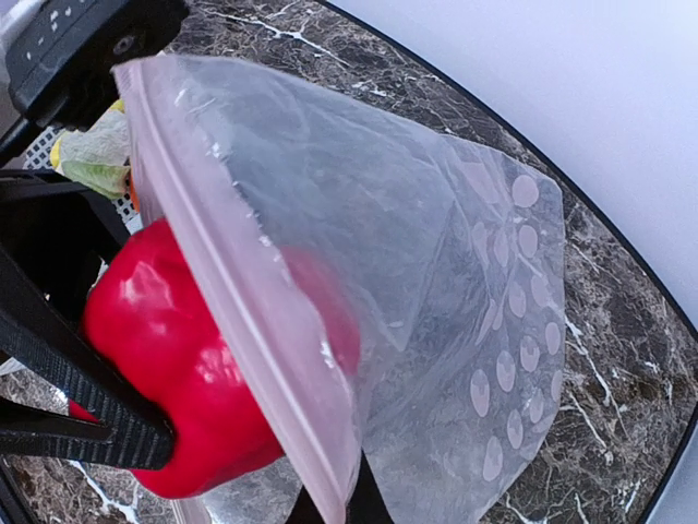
distance camera to the point at x=560, y=274 (cm)	35.3
depth to the point at x=145, y=402 (cm)	7.2
the point at x=526, y=159 vs the point at x=165, y=330 farther	point at x=526, y=159
the point at x=577, y=292 z-depth (cm)	34.9
the point at x=481, y=39 depth value (cm)	38.2
